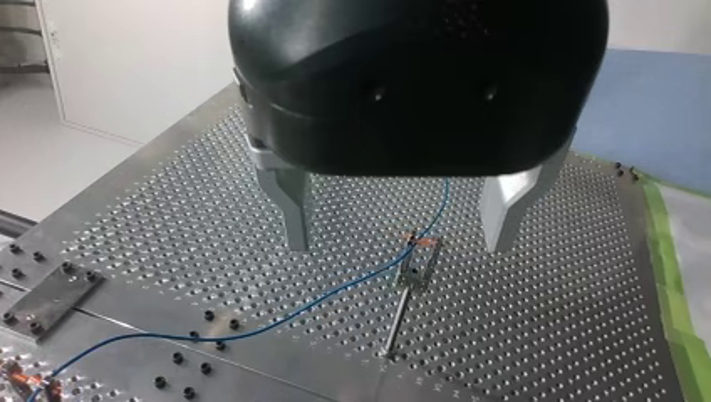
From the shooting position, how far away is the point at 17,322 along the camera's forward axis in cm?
50.5

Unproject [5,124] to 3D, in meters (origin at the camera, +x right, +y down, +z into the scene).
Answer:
(-1.358, -0.353, 1.947)

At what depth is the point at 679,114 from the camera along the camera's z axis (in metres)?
1.171

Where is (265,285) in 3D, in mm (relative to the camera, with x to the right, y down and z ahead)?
(-114, 82, 608)

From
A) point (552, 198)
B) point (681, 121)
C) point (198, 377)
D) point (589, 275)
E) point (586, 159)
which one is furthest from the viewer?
point (681, 121)

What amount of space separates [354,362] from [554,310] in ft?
0.926

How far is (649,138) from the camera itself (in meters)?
1.144

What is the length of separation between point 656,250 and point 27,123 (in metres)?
2.154

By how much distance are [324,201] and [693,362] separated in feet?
1.712

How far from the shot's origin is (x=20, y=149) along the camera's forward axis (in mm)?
1845

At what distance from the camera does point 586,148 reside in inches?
44.82

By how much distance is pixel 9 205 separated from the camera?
1.616m

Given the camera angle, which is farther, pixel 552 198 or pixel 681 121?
pixel 681 121

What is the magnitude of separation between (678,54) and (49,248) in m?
1.460

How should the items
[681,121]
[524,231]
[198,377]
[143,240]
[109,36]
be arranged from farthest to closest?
[109,36] → [681,121] → [524,231] → [143,240] → [198,377]

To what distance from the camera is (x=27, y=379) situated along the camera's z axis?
0.301m

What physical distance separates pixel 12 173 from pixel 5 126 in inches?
13.07

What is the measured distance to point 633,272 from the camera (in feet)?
2.461

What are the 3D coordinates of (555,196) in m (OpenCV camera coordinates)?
(0.336, -0.035, 0.883)

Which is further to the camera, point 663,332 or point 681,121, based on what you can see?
point 681,121

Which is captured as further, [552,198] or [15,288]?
[552,198]

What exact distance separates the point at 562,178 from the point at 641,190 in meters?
0.154

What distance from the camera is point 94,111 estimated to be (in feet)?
6.341
